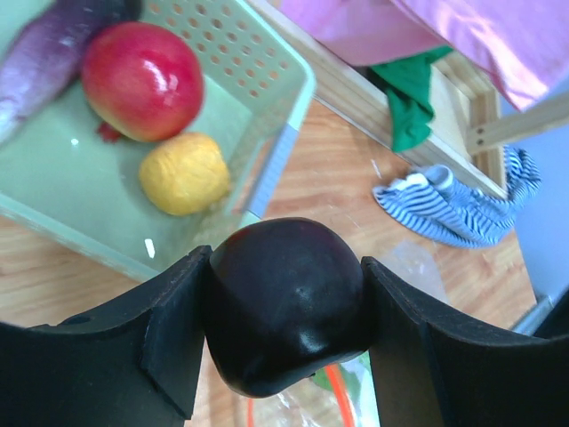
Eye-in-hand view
Depth reading at the striped cloth at x=453, y=209?
Answer: I'd say 468 mm.
How far does the camera sit from the glossy red fruit at x=142, y=80?
Answer: Estimated at 209 mm.
depth from camera for the dark maroon fruit at x=284, y=302
Answer: Estimated at 103 mm.
